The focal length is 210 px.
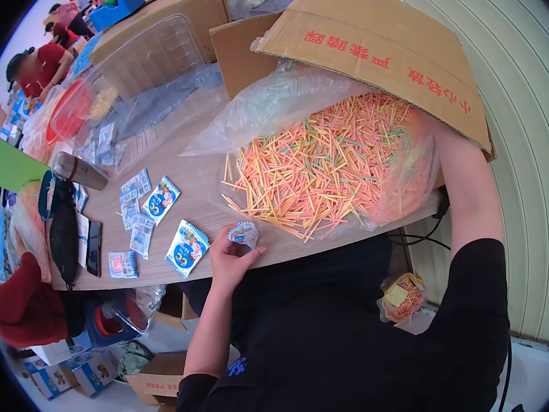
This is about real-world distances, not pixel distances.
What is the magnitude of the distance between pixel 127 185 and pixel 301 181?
462mm

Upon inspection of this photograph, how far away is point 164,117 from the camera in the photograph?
1.621 ft

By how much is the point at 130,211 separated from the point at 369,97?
666 millimetres

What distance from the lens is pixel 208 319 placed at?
1.198 feet

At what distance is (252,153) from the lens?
444 mm

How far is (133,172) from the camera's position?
0.473 meters

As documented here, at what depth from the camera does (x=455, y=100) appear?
20.5 cm

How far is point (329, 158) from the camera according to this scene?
0.426 meters

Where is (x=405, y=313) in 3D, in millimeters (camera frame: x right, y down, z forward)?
(669, 566, 837)

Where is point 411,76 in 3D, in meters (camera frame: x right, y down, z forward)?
(0.193, -0.187, 0.214)

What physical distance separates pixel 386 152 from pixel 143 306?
1.116m

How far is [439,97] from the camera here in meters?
0.207

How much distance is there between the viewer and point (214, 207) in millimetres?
444

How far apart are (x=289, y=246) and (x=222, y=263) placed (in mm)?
144

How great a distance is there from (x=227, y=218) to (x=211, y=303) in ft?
0.596

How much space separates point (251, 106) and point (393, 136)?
1.081 ft

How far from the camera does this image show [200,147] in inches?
14.58

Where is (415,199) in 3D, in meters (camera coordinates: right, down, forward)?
(0.327, -0.014, 0.415)
